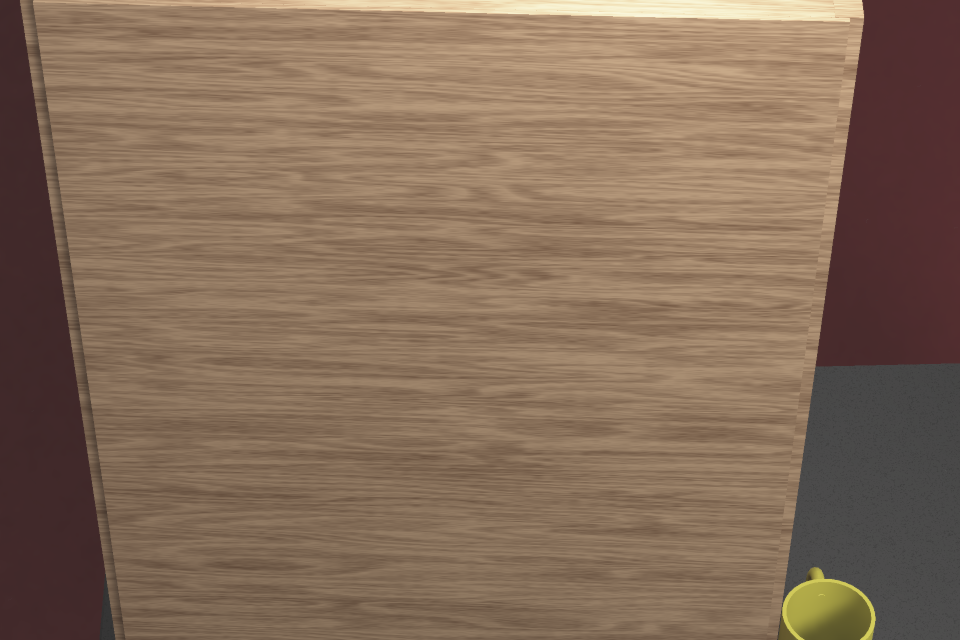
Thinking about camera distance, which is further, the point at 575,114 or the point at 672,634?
the point at 672,634

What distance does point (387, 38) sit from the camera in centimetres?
148.6

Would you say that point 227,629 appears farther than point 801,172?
Yes

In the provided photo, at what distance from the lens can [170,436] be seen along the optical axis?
1.731 metres

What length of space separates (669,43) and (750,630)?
0.548 metres

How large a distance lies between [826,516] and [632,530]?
351 millimetres

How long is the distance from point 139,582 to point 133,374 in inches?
8.53

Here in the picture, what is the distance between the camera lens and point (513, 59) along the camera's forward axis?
1494 millimetres

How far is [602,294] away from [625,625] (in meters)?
0.336

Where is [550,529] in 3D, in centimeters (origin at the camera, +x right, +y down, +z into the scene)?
(5.0, 14.8, 178.6)

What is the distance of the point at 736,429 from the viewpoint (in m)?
1.709

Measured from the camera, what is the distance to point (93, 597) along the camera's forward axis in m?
2.811

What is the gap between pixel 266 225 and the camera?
1592mm

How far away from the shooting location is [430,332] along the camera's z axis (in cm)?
165.4

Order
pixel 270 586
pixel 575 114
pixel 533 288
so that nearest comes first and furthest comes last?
pixel 575 114
pixel 533 288
pixel 270 586

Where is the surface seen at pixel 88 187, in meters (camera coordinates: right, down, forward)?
(-0.244, -0.083, 1.575)

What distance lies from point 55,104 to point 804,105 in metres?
0.451

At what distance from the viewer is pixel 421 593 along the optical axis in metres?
1.839

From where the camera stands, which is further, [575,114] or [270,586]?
[270,586]

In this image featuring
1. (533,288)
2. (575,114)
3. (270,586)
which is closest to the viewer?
(575,114)

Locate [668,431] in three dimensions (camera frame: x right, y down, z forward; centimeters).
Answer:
(12.8, 7.6, 171.2)

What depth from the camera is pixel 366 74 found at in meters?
1.505

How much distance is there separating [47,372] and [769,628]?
141.9 centimetres
